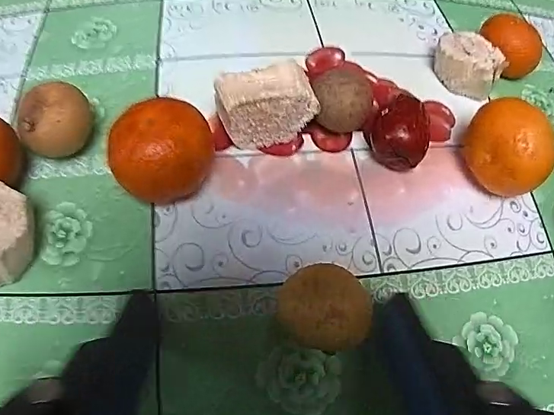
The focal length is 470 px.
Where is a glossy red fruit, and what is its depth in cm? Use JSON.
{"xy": [401, 132], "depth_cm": 14.9}
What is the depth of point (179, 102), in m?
0.139
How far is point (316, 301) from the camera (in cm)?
11.3
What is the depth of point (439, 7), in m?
0.218
